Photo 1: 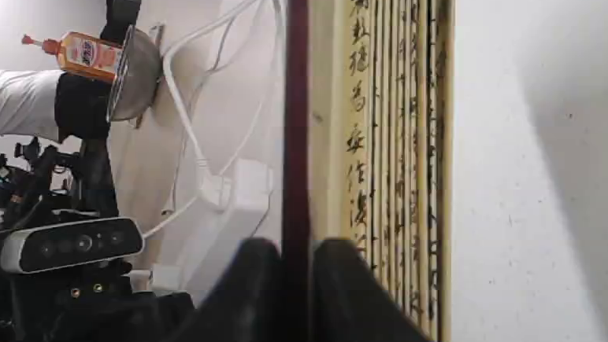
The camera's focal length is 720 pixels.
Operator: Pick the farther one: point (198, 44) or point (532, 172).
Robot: point (198, 44)
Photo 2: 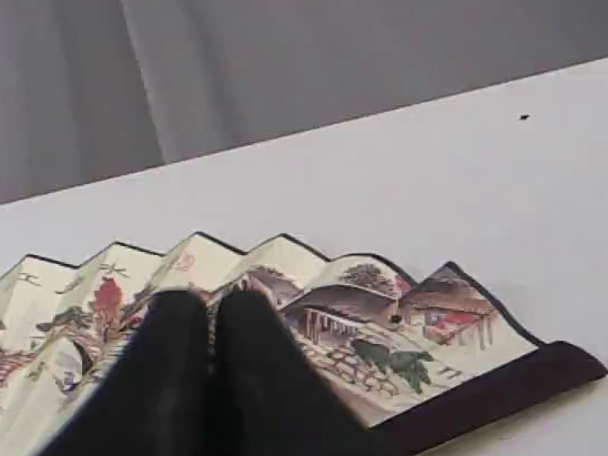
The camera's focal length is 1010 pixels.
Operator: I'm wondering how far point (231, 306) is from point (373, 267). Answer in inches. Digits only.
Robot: 16.7
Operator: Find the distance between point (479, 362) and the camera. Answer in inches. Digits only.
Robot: 18.1
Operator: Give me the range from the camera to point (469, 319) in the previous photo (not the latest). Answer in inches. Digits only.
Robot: 13.4
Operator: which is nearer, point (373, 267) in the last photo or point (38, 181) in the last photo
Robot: point (373, 267) in the last photo
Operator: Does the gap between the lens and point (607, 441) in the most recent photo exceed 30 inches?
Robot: No
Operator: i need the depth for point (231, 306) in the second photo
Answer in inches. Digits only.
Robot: 4.3
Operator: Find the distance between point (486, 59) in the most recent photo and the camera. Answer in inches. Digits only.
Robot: 39.7
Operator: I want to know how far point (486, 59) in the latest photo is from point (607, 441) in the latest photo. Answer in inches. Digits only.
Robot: 25.7
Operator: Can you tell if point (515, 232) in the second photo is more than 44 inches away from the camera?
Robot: No
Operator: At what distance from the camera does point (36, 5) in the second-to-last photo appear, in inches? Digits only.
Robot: 142.0
